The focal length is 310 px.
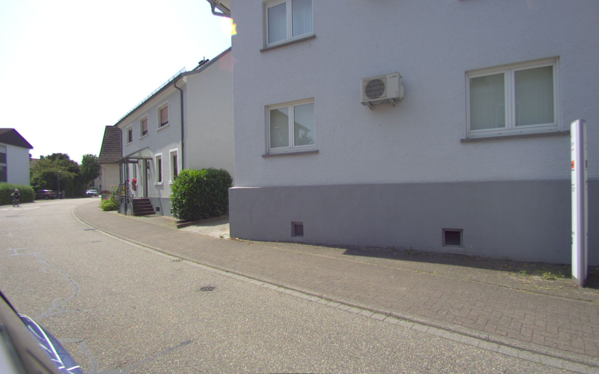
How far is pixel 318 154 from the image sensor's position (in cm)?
760

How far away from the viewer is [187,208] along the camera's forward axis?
12001 mm

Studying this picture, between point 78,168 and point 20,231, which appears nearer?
point 20,231

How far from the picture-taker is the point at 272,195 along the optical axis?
8084 mm

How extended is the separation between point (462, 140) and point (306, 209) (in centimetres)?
368

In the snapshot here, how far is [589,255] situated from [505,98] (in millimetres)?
3081

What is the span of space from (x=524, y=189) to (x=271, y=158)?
5.48 m

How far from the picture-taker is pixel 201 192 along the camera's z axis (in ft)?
40.4

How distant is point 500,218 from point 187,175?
34.2 ft

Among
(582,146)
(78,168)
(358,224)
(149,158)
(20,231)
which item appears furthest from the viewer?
(78,168)

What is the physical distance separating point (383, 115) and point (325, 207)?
7.93 ft

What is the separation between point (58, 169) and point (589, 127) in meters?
80.1

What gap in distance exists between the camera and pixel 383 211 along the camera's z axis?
22.1 ft

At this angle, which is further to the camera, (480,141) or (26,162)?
(26,162)

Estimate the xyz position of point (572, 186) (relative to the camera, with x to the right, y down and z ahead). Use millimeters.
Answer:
(4737, 4, 5299)

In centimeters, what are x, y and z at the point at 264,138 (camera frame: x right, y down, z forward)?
(-81, -124, 834)

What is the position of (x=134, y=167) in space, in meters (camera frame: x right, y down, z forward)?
(-10.61, -1.18, 20.61)

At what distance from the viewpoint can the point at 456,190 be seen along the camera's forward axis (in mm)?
6116

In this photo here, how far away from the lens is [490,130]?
238 inches

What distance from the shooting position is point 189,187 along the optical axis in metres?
12.0

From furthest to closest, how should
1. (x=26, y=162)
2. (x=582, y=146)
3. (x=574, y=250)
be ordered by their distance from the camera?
(x=26, y=162), (x=574, y=250), (x=582, y=146)

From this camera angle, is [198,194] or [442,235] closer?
[442,235]

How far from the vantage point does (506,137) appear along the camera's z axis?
5827 millimetres
